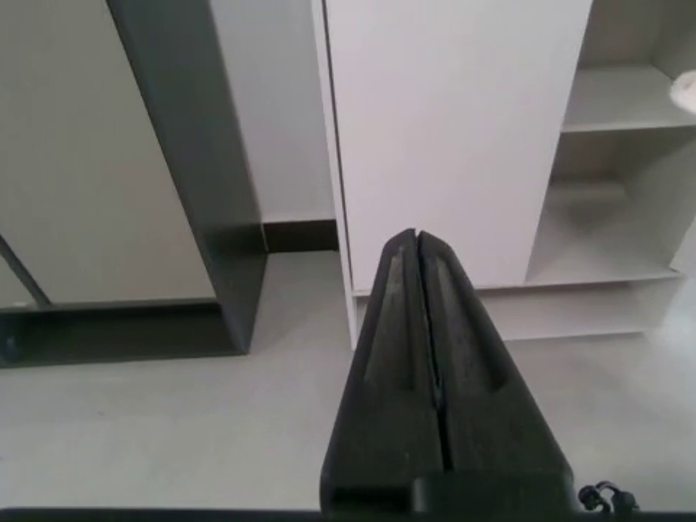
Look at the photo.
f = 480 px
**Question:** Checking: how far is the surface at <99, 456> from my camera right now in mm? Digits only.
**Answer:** 769

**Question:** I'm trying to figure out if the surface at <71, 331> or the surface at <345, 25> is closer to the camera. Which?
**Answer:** surface at <345, 25>

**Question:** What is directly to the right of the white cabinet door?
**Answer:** Open white shelves

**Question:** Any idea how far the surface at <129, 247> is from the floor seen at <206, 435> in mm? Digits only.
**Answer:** 324

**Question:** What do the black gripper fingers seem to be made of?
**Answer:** Black plastic or rubber

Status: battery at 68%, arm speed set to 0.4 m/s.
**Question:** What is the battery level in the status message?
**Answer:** 68%

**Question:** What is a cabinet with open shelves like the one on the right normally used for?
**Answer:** It is used for storing and displaying things.

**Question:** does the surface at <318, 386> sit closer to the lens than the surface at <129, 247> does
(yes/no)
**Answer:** No

